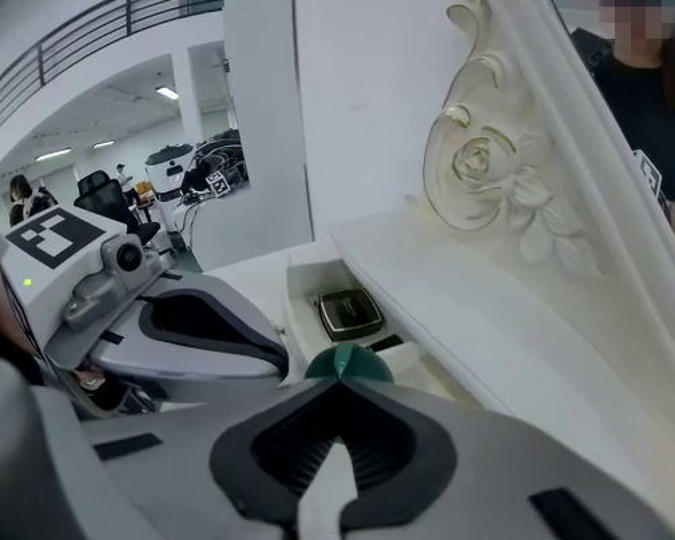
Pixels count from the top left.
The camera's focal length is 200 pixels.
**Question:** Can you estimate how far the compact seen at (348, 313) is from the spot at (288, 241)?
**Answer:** 809 mm

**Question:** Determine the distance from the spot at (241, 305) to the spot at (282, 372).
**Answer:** 52 mm

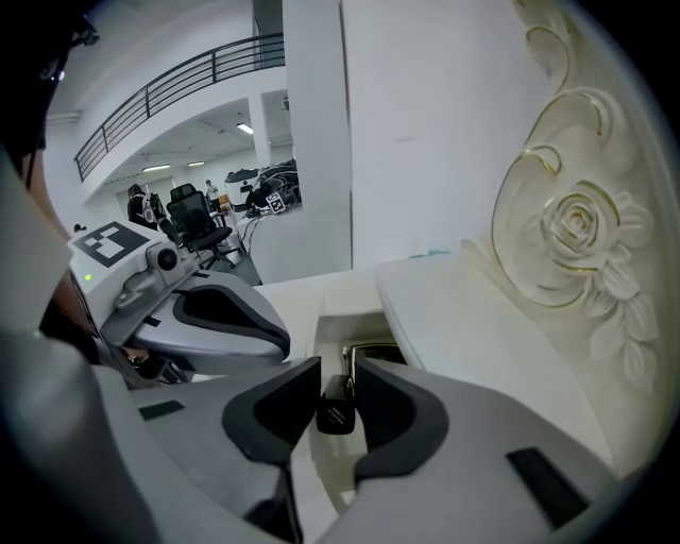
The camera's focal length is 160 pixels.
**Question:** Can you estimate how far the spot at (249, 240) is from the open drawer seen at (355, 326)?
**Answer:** 796 mm

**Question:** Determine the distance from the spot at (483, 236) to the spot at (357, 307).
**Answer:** 197 mm

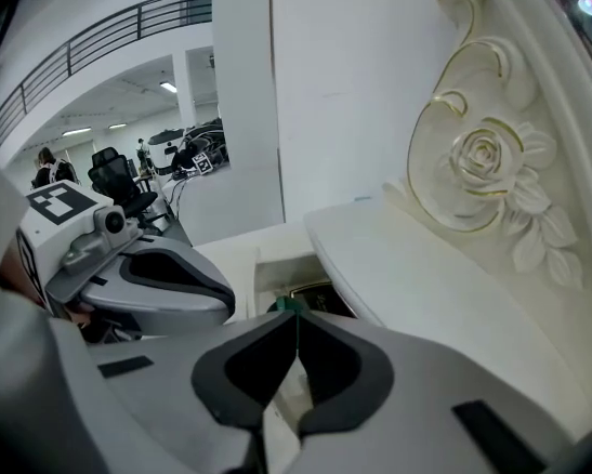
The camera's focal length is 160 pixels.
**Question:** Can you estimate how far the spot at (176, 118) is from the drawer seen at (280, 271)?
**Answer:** 4881 mm

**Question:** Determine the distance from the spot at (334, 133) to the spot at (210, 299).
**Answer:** 388 mm

